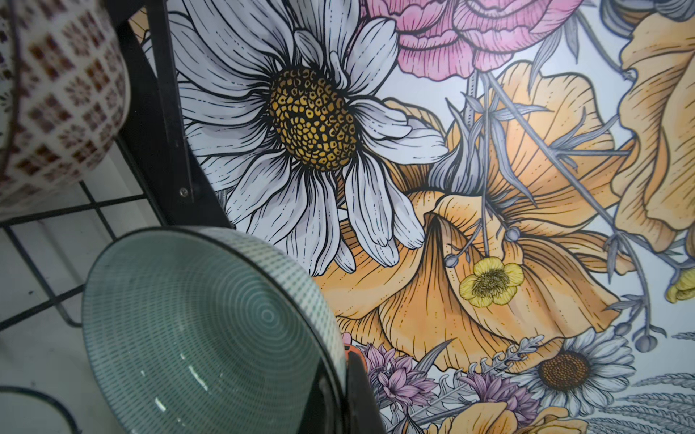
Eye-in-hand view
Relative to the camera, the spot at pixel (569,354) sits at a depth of 0.283 m.
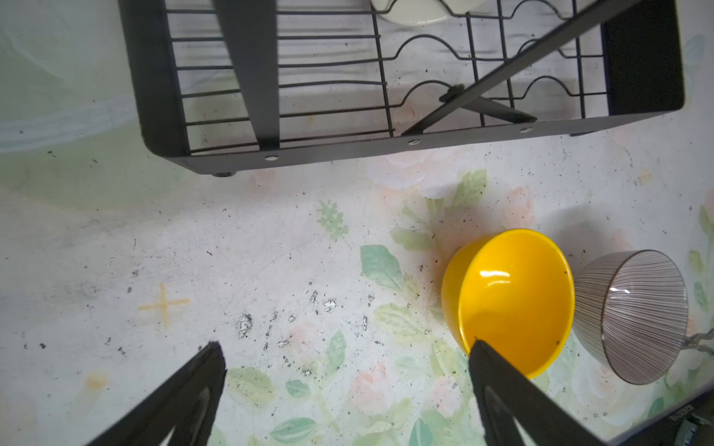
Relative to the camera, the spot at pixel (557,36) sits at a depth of 0.079 m.
